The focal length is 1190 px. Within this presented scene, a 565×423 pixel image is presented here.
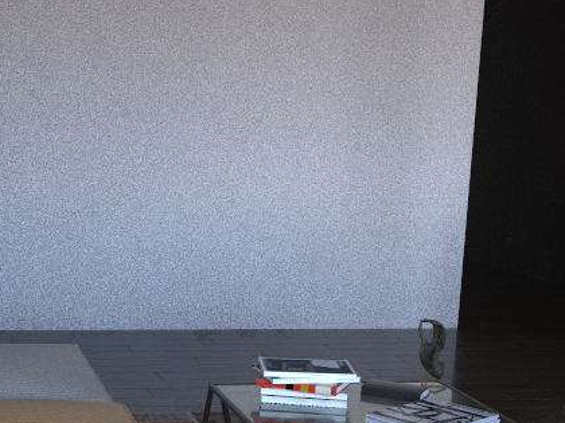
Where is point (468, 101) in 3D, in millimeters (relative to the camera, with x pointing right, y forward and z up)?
(1030, 6877, 606)

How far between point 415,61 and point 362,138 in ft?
1.68

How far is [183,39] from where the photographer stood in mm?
6360

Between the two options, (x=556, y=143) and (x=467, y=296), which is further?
(x=556, y=143)

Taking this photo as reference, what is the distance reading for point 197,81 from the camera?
21.0 feet

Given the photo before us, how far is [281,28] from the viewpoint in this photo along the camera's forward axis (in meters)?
6.51

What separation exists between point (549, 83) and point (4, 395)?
6.48 metres

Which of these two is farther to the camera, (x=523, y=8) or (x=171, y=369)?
(x=523, y=8)

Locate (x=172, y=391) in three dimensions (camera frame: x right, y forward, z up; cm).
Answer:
(-47, 512, -78)

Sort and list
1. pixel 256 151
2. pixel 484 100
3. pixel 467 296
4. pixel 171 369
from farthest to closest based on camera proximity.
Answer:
pixel 484 100 > pixel 467 296 > pixel 256 151 > pixel 171 369

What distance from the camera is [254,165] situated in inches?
258

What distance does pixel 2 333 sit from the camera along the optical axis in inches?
242

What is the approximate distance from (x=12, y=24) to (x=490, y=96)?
16.3 feet

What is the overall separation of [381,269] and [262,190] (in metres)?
0.84

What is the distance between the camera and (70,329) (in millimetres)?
6336

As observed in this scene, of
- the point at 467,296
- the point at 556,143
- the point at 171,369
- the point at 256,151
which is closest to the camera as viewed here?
the point at 171,369

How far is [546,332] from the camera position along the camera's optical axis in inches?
277

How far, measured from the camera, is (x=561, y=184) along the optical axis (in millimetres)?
8923

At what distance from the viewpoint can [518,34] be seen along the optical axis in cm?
962

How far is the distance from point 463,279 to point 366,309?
233 centimetres

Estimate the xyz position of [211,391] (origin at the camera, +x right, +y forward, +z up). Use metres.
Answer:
(-0.21, 3.58, -0.55)

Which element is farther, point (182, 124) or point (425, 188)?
point (425, 188)

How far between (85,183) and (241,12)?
1.22m
